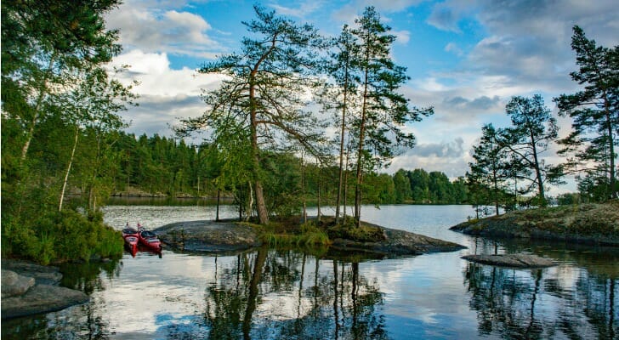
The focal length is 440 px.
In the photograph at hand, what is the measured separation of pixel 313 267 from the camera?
21672 mm

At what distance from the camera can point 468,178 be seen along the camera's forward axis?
5478 cm

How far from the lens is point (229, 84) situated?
34031 mm

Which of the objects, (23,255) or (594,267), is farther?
(594,267)

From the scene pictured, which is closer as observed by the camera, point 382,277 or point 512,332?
point 512,332

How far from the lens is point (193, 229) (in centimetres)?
3080

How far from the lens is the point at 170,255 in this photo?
24.7m

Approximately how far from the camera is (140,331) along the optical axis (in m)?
11.0

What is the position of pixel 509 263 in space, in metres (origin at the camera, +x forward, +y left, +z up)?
(23.52, -10.79, -5.02)

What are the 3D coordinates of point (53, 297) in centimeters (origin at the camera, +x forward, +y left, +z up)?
(1329, 780, -387)

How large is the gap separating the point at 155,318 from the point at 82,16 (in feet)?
29.5

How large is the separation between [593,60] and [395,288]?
36.4m

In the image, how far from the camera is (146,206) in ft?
252

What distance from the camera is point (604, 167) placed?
43.2 m

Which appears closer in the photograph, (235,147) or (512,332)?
(512,332)

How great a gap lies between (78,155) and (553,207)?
42.7m

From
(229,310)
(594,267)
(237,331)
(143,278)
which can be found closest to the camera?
(237,331)

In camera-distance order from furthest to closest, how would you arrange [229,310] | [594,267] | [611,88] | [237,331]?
1. [611,88]
2. [594,267]
3. [229,310]
4. [237,331]

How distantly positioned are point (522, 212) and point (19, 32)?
4624cm

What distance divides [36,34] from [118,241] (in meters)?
14.0

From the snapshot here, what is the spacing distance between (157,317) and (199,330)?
185 cm

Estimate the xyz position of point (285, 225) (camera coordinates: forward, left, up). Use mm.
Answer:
(35719, 1983, -4557)

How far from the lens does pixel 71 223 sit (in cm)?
2108
